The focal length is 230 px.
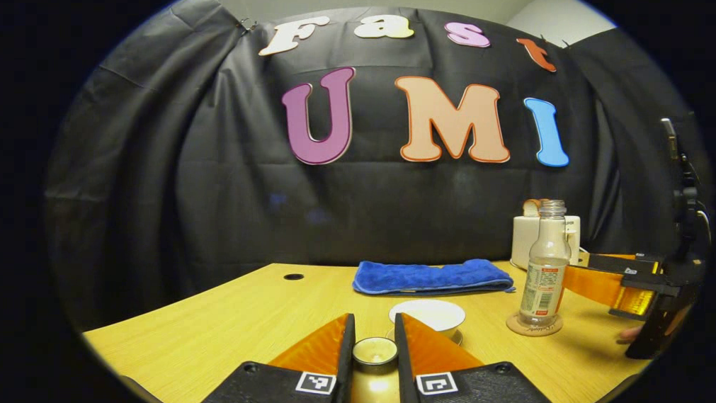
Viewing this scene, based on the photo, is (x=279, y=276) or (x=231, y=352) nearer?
(x=231, y=352)

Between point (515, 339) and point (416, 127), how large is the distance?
0.58 meters

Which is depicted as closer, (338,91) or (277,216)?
(338,91)

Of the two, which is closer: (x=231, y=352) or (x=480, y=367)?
(x=480, y=367)

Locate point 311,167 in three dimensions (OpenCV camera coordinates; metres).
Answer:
(-0.137, -0.114, 0.647)

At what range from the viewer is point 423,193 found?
595 mm

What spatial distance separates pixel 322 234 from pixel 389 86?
546 millimetres

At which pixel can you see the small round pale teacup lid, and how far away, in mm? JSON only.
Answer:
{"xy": [374, 348], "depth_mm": 96}

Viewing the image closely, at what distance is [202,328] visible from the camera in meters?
0.22

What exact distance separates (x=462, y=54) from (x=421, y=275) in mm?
838

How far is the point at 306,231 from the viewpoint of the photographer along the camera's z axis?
0.66 metres

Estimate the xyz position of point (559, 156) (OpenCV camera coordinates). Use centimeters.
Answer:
(64.8, -18.5, 50.6)

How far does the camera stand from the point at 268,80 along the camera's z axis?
2.200 ft

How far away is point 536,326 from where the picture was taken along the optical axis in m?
0.18

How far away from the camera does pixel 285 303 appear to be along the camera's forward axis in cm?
36.0

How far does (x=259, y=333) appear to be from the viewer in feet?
0.79

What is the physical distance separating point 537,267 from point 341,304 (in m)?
0.32

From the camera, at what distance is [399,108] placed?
0.60 meters
